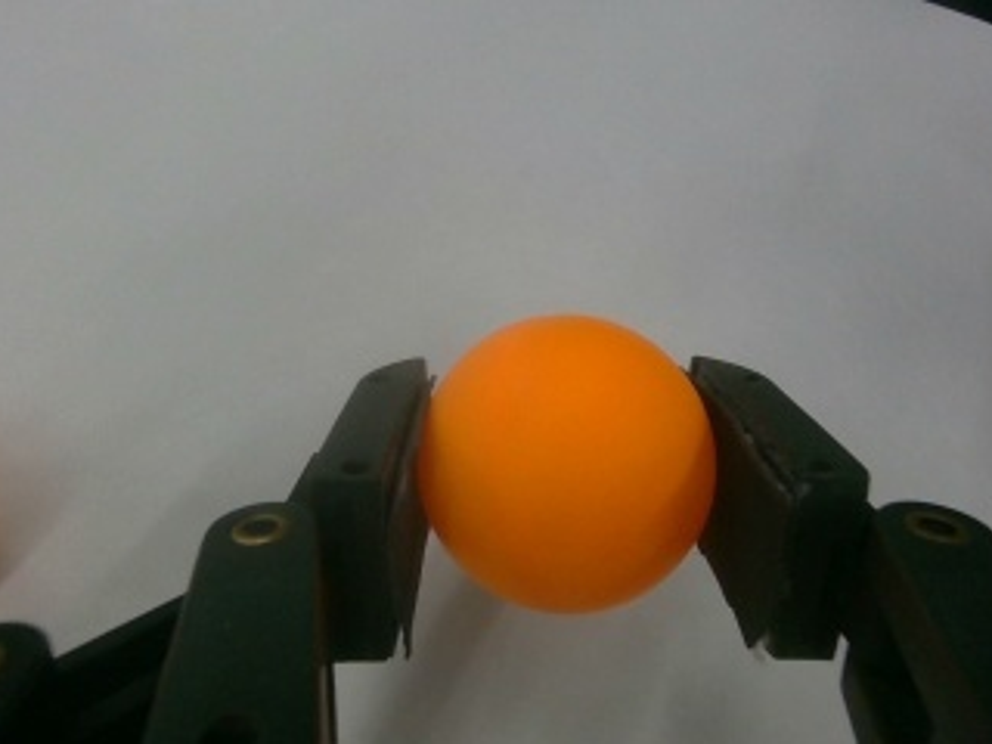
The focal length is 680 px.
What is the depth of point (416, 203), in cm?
18.8
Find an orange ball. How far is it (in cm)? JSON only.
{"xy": [568, 454], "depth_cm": 6.9}
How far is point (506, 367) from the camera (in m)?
0.07
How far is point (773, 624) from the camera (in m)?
0.07
